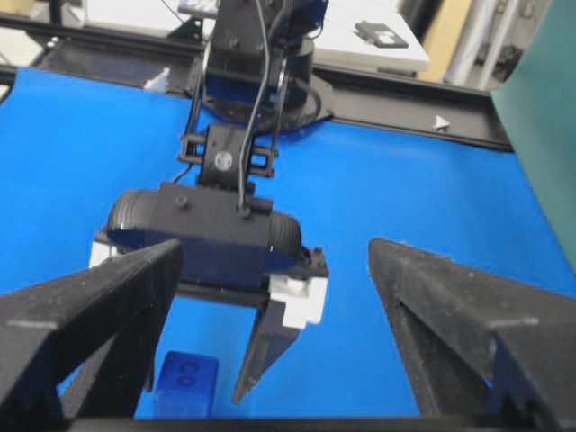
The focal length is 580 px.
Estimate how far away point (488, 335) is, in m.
0.085
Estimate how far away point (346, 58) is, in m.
1.149
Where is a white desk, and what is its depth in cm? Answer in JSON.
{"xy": [360, 56], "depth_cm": 115.0}
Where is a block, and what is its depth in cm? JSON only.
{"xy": [187, 382], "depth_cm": 37.1}
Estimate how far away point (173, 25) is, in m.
1.044
